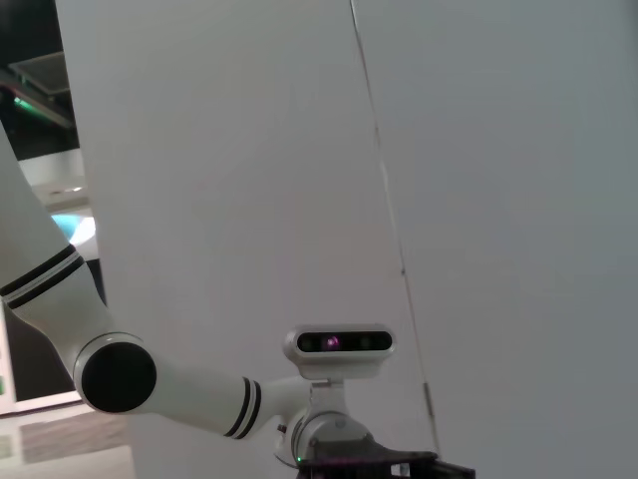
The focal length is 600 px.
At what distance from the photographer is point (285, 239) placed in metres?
0.820

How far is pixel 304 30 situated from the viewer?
829 millimetres

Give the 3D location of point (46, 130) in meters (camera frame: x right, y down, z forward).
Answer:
(-1.990, -0.788, 4.342)

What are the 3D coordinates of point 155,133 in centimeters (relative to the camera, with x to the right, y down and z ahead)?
(-23.6, -14.9, 83.8)

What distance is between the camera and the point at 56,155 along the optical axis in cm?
433.1

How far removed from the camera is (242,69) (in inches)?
32.81

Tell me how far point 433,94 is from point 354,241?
0.226 m

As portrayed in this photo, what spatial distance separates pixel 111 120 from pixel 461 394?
1.994 feet

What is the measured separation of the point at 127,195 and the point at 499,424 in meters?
0.591

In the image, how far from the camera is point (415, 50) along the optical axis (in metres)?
0.819

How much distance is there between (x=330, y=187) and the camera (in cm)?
82.3

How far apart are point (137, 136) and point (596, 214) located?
2.073 feet

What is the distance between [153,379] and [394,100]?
0.504 m

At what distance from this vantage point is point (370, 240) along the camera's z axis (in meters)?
0.819

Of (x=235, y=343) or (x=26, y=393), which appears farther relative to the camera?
(x=26, y=393)

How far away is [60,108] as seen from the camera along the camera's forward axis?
4.262m

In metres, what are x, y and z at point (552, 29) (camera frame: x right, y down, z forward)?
(0.302, -0.281, 0.812)

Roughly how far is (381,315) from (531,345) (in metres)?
0.204

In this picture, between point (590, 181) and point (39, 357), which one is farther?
point (39, 357)

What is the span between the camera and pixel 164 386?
0.500m
